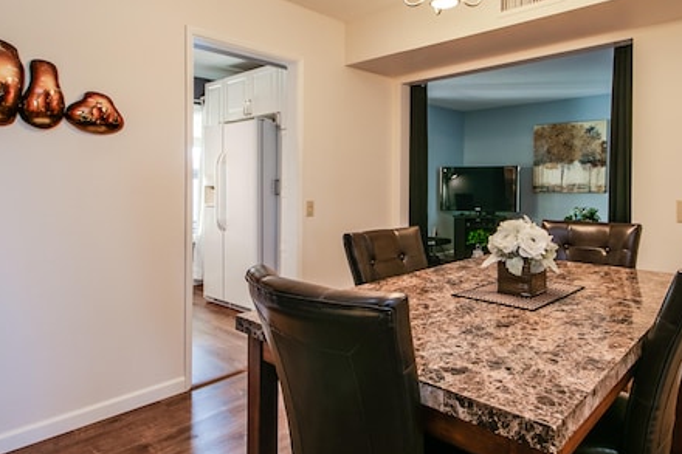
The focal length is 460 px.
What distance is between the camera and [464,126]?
7.12 meters

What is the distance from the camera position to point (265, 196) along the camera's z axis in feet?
13.7

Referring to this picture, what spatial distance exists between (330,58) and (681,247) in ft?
8.62

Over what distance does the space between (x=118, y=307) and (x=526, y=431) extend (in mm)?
2277

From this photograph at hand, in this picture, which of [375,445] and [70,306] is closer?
[375,445]

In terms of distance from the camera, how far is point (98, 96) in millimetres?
2338

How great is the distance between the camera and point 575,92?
543 cm

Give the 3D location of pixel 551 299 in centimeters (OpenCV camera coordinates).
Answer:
(71, 24, 152)

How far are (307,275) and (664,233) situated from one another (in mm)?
2309

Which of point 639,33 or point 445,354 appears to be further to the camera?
point 639,33

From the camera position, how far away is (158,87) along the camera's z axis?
258 centimetres

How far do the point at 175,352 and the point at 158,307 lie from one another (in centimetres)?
28

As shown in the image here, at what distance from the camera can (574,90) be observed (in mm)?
5337

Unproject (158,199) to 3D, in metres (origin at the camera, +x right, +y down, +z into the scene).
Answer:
(-0.99, -0.16, 2.61)

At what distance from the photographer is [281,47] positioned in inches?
122

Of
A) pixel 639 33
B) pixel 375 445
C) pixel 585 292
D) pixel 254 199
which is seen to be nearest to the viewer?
pixel 375 445

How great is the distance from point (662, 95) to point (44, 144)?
326 centimetres

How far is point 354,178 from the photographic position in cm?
365

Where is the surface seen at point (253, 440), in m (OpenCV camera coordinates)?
(-0.25, 0.63, 1.44)

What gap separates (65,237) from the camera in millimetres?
2325

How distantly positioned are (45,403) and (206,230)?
8.61 ft

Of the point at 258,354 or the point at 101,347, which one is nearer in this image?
the point at 258,354

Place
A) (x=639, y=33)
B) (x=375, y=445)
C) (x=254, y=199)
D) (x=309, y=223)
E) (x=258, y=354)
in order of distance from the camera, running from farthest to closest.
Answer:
(x=254, y=199), (x=309, y=223), (x=639, y=33), (x=258, y=354), (x=375, y=445)
